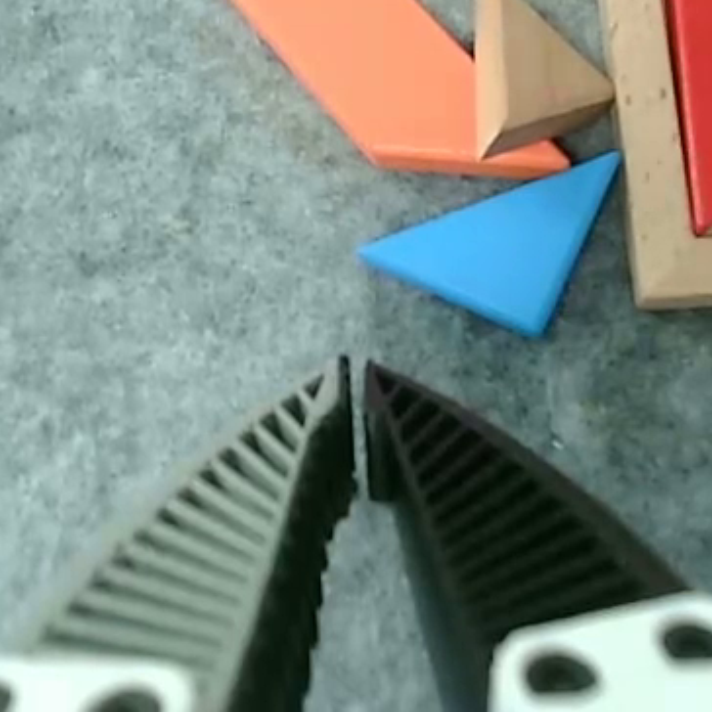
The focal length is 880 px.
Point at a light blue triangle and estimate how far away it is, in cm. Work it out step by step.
Position in the image: (505, 251)
Edges: (486, 197), (537, 334)
Size in pixels = √((537 - 486)² + (334 - 197)²) = 146 px
True size ≈ 2.5 cm
Depth = focal length × true size / size in pixels = 880 × 2.5 / 146 = 15.1 cm
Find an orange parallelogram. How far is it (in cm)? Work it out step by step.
Position in the image: (378, 67)
Edges: (338, 125), (441, 25)
Size in pixels = √((441 - 338)² + (125 - 25)²) = 144 px
True size ≈ 2.6 cm
Depth = focal length × true size / size in pixels = 880 × 2.6 / 144 = 15.9 cm
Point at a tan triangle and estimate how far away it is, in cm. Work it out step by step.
Position in the image: (525, 79)
Edges: (476, 66), (591, 64)
Size in pixels = √((591 - 476)² + (66 - 64)²) = 115 px
True size ≈ 2.0 cm
Depth = focal length × true size / size in pixels = 880 × 2.0 / 115 = 15.3 cm
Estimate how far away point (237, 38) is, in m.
0.173
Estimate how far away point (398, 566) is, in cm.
14.4
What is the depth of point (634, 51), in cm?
15.4
